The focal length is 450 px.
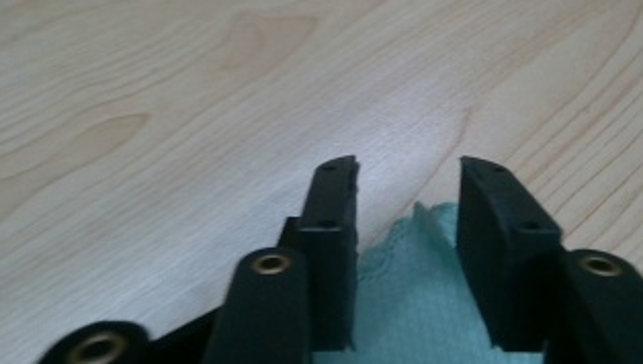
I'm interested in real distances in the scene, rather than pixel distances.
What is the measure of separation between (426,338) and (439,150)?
0.210ft

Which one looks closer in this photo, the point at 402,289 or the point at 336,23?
the point at 402,289

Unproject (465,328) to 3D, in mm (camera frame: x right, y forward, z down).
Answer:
(32, 95, 32)

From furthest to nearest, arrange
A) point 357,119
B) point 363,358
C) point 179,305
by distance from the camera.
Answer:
point 357,119 → point 179,305 → point 363,358

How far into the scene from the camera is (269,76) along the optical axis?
0.149 m

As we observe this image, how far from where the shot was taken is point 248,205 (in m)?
0.129

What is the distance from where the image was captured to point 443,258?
0.340 ft

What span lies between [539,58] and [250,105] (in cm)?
10.6

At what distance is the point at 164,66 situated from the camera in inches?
5.89

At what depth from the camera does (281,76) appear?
14.9cm

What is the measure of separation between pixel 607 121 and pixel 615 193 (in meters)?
0.028

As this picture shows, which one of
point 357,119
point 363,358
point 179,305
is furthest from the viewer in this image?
point 357,119

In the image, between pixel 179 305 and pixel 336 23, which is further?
pixel 336 23

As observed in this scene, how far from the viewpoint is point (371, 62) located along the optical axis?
153 mm

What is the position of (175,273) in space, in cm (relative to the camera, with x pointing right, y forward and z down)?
(-3.8, 12.1, 2.4)

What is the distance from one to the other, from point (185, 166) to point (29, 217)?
0.041 metres

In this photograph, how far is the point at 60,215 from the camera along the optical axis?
12.7 cm

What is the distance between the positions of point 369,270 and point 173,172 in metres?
0.066

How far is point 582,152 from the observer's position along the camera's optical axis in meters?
0.139

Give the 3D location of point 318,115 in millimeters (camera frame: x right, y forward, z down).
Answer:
(-1, 143, -21)

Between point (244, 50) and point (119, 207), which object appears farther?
point (244, 50)

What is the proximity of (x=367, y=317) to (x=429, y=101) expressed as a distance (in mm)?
80

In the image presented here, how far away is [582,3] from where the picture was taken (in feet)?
0.555
